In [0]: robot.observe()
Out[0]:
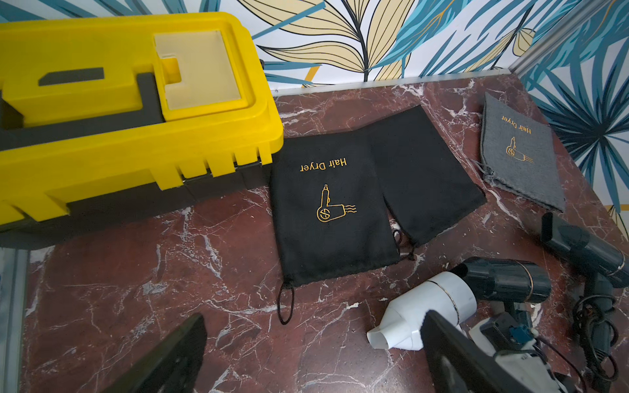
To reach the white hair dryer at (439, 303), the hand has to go right.
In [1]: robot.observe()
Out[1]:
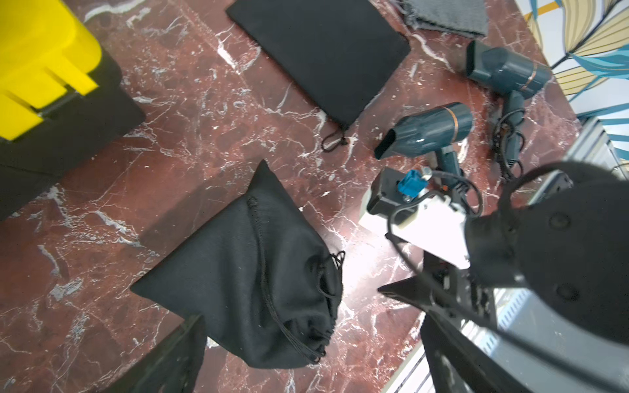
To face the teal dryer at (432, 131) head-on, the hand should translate 18.8 cm to the right and 1.6 cm up.
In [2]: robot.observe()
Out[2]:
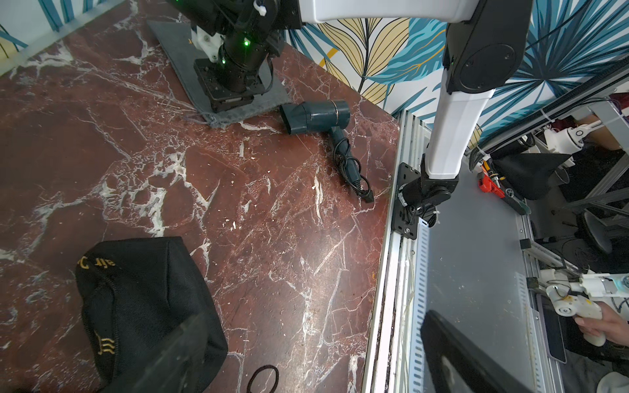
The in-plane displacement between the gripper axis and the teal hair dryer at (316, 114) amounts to 0.7 cm to the right and 2.0 cm up.
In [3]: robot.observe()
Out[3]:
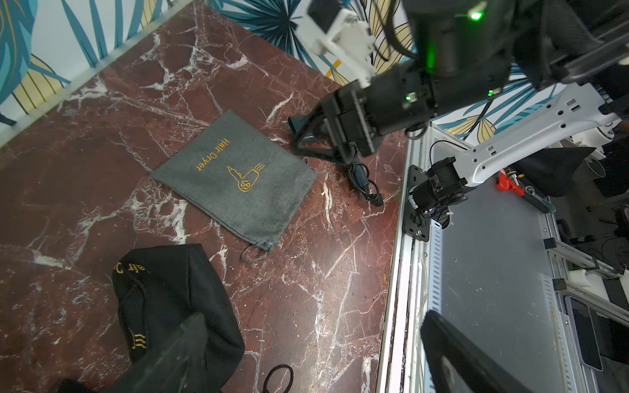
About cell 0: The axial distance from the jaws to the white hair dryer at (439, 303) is 14.5 cm.
